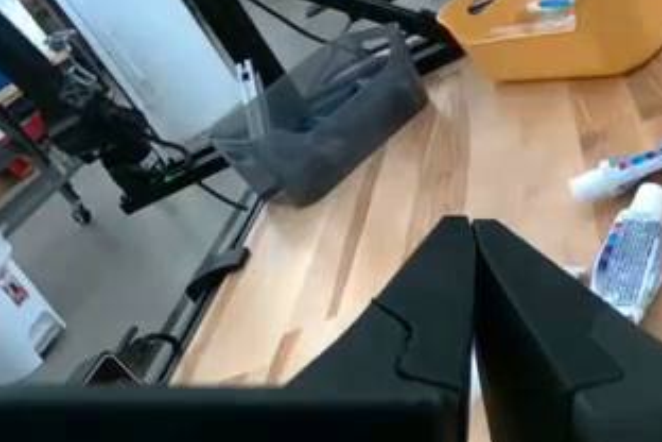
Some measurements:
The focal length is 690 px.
Starting from the middle of the photo, should the arm slide left or right to touch the orange bin seen at (539, 32)? Answer: Right
Pushing it away from the image centre, which direction does the orange bin seen at (539, 32) go: left or right? Answer: Right
